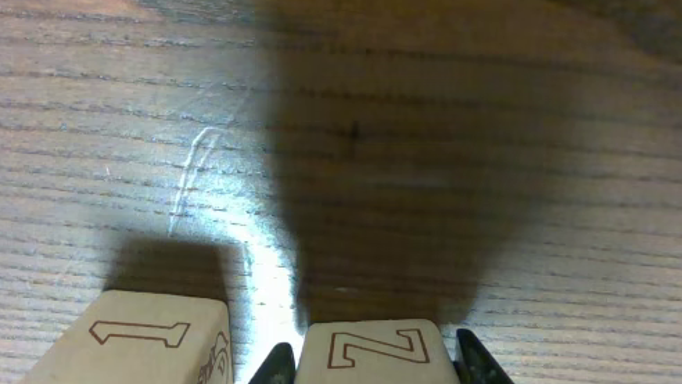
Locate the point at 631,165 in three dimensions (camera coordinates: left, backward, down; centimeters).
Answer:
(-5.6, -8.3, -0.5)

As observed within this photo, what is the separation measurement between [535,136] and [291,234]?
5.1 centimetres

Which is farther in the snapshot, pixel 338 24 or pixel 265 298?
pixel 265 298

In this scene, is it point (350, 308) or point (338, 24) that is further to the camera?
point (350, 308)

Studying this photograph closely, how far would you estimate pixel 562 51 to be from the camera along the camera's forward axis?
0.252 ft

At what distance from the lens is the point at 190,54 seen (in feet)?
0.267

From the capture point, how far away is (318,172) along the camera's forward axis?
8.8 centimetres

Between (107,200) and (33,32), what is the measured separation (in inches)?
1.27

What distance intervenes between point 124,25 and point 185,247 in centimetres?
4.4

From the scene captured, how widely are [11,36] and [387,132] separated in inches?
2.69

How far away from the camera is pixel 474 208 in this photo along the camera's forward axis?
89mm

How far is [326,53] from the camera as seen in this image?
0.080 meters

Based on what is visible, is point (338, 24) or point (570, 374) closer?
point (338, 24)

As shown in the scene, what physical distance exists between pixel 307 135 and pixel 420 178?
0.92 inches

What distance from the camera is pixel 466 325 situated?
0.099m

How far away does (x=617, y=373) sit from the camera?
0.102m

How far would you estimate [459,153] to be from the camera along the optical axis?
8.5cm

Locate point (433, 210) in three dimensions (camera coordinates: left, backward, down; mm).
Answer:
(-19, -89, 4)

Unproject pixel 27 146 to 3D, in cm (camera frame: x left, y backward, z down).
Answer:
(6.1, -9.0, -0.9)

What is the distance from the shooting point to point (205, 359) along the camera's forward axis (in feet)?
0.294

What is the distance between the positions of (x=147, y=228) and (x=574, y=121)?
3.41 inches
